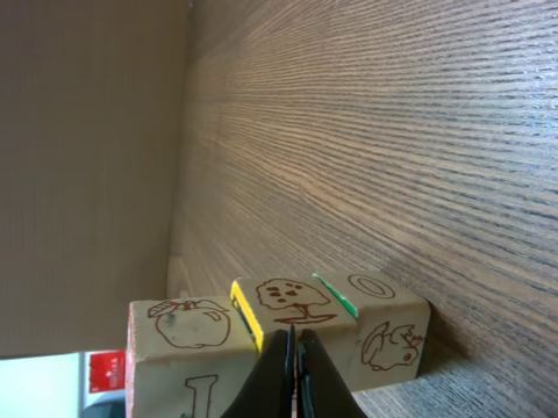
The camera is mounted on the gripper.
Looking at this photo, what's the depth of the spot at pixel x=178, y=225?
Answer:
0.591 meters
Can you tell how far the spot at pixel x=5, y=125 is from the camera?
Answer:
0.543 meters
does the camera sit more than 0.2 meters from the spot at pixel x=400, y=338
Answer:
no
Compute the depth difference, the spot at pixel x=40, y=221 minus the spot at pixel x=219, y=106.
Answer:
0.190 meters
Give an estimate of the distance between the spot at pixel x=193, y=374 and the spot at pixel x=219, y=106.
Answer:
0.339 meters
How far into the scene is the spot at pixel x=193, y=374, counting from the camera?
Answer:
0.090 meters
